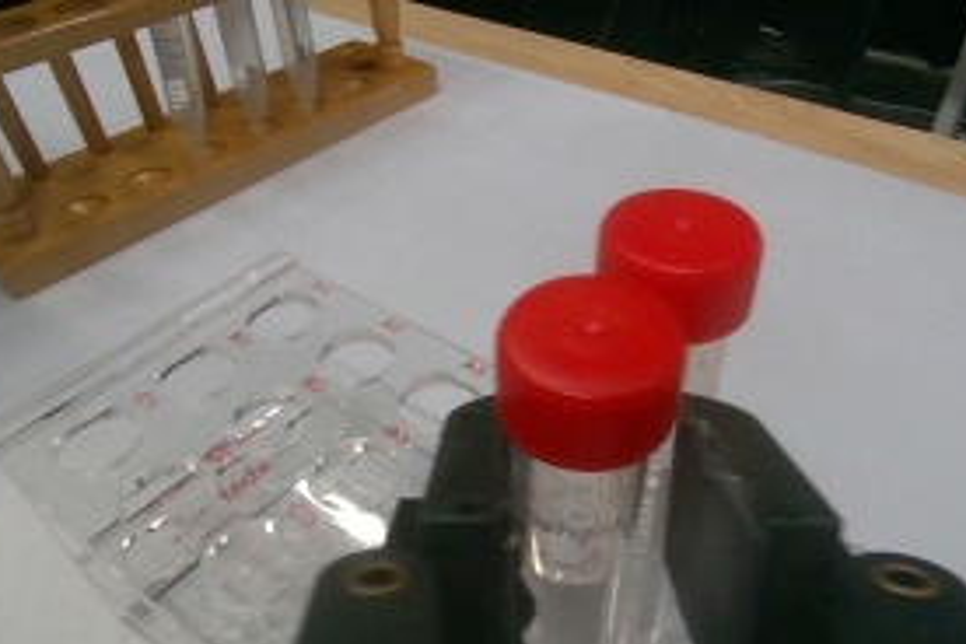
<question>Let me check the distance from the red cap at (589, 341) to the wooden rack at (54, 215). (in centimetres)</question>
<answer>Roughly 32.4 centimetres</answer>
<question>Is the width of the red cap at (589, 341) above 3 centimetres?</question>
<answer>No</answer>
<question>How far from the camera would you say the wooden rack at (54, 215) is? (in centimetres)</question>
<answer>Roughly 31.3 centimetres</answer>
